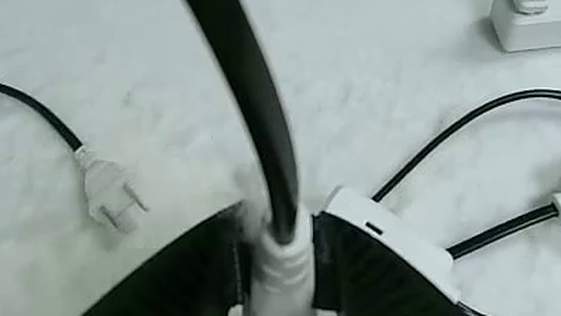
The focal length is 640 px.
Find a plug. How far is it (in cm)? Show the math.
Pixel: (113, 199)
Opposite edges: (88, 200), (128, 177)
Span in pixels = √((128 − 88)² + (200 − 177)²) = 46 px
True span ≈ 1.9 cm
Depth = focal length × true span / span in pixels = 640 × 1.9 / 46 = 26.4 cm
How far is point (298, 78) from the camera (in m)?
0.31
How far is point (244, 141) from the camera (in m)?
0.29
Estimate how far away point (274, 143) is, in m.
0.10
